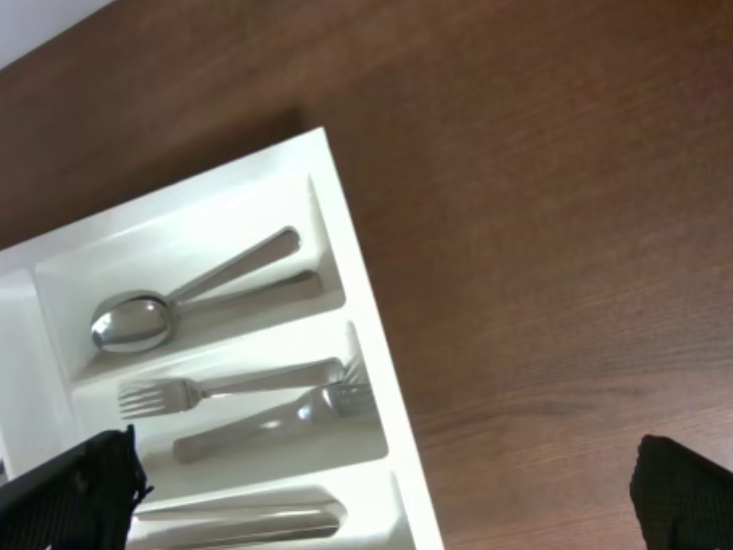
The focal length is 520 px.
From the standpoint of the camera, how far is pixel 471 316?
36.8 cm

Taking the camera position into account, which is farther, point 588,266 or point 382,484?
point 382,484

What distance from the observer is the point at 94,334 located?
42.0 centimetres

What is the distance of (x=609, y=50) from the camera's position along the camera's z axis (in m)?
0.33

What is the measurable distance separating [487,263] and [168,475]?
30.5 centimetres

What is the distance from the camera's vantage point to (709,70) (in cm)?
31.6

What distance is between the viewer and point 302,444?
0.39 meters

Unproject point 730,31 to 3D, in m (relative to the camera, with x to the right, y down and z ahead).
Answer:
(0.226, -0.151, 0.312)

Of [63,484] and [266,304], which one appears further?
[266,304]

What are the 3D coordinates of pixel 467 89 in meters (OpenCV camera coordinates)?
(0.071, -0.129, 0.360)

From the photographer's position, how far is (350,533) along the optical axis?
1.315 ft

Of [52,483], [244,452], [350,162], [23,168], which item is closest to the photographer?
[52,483]

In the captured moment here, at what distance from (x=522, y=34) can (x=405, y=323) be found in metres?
0.21

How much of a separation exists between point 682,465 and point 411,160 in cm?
31.6

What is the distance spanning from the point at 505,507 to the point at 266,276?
9.56 inches

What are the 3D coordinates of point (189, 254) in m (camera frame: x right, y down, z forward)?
(-0.142, -0.017, 0.423)

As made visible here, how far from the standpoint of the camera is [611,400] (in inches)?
13.54

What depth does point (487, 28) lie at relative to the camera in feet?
1.16

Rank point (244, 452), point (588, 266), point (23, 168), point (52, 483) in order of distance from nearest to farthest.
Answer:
point (52, 483) → point (588, 266) → point (244, 452) → point (23, 168)

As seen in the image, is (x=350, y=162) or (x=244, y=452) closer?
(x=350, y=162)

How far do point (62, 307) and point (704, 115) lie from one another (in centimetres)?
48.2

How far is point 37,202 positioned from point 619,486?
524 mm

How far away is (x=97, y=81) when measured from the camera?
1.471 feet
